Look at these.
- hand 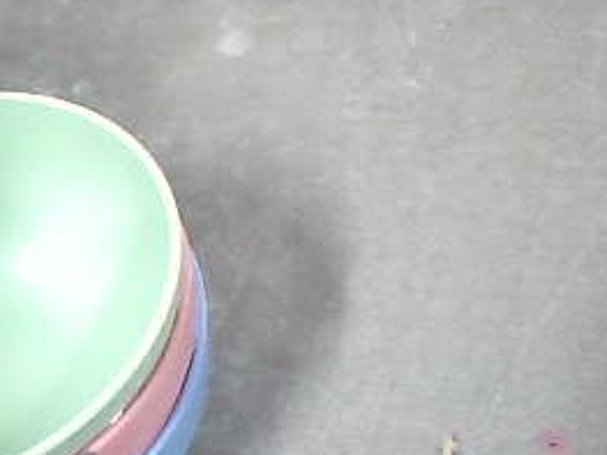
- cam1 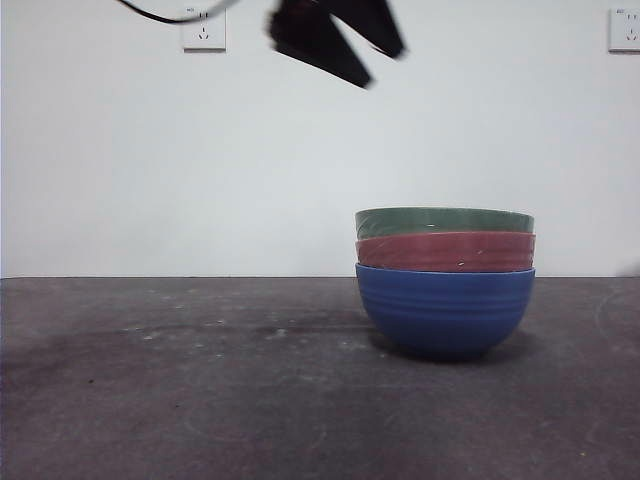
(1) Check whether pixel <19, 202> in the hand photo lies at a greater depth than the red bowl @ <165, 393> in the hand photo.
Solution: yes
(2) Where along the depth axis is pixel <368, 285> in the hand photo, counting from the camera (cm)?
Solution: 41.1 centimeters
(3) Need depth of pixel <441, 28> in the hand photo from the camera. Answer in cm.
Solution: 48.0 centimeters
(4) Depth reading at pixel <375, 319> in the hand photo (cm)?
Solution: 40.2 centimeters
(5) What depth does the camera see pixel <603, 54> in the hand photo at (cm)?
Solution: 45.9 centimeters
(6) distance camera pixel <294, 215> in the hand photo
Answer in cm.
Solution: 43.5 centimeters
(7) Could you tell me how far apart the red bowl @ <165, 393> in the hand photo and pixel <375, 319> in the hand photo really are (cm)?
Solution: 12.1 centimeters
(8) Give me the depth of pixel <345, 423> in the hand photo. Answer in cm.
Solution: 37.9 centimeters
